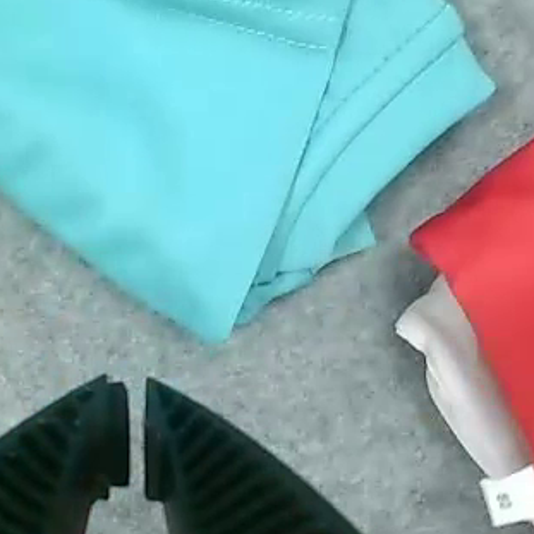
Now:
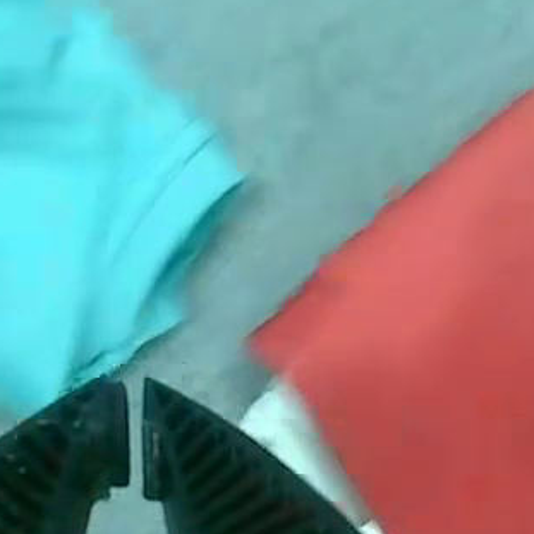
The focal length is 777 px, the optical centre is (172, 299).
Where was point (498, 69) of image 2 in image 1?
out of view
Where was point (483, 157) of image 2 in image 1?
out of view
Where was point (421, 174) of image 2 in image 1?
out of view
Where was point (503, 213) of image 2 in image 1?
out of view
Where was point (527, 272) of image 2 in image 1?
out of view
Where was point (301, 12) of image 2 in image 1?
out of view
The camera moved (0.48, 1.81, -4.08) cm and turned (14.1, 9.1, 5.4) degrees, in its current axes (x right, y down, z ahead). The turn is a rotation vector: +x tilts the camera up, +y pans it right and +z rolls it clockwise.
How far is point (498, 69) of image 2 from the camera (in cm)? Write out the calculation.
Match in image 1: out of view, so can't triangulate
Depth by eye ≈ 27.0 cm
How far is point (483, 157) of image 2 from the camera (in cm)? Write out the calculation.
Match in image 1: out of view, so can't triangulate
Depth by eye ≈ 25.1 cm
